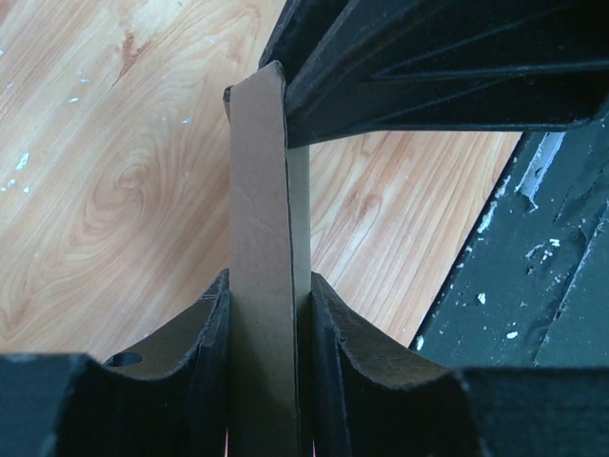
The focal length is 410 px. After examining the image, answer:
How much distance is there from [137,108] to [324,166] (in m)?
0.10

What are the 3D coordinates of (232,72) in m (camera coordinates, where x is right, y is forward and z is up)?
(-0.038, 0.212, 0.081)

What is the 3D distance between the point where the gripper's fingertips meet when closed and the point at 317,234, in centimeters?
6.9

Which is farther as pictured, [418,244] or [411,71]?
[418,244]

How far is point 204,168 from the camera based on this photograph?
20.3 centimetres

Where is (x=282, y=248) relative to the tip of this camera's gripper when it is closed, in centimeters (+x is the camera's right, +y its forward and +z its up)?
(0.6, -3.9, 1.3)

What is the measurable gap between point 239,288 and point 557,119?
9.0 cm

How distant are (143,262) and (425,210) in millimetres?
150

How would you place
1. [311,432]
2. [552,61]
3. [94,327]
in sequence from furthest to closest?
[94,327]
[311,432]
[552,61]

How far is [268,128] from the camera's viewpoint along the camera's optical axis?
11.4 cm

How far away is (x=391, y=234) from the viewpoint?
0.734ft

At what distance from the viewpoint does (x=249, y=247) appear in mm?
114

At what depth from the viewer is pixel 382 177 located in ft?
0.74

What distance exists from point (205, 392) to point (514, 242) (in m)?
0.22

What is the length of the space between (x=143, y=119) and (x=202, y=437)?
169mm

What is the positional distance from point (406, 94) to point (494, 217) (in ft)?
0.52

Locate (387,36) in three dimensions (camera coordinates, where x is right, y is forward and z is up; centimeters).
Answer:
(1.6, 7.9, 3.6)

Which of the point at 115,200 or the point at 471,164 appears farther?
the point at 471,164

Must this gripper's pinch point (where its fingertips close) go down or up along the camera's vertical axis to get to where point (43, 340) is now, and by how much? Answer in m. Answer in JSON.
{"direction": "down", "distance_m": 0.032}

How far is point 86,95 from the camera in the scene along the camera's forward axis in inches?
7.59

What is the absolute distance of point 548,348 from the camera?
0.766 feet

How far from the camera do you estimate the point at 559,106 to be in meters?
0.10

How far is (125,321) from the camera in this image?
18.7cm

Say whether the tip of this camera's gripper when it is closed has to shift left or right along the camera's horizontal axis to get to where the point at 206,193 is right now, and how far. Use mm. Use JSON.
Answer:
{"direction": "left", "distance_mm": 37}

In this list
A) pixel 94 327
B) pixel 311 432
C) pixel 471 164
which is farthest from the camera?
pixel 471 164

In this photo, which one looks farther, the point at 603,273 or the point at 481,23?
the point at 603,273

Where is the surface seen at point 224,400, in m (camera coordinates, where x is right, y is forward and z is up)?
(-0.020, 0.099, -0.042)
